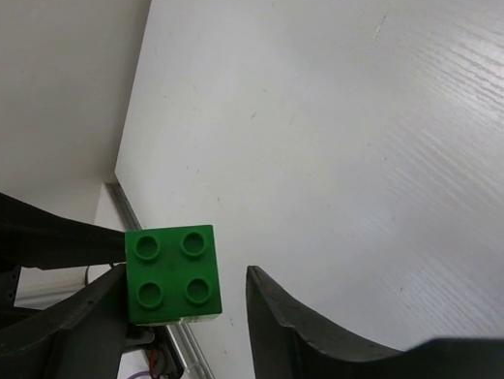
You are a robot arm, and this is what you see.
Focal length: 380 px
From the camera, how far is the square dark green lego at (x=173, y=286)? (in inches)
5.0 inches.

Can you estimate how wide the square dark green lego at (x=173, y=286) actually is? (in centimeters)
3.0 centimeters.

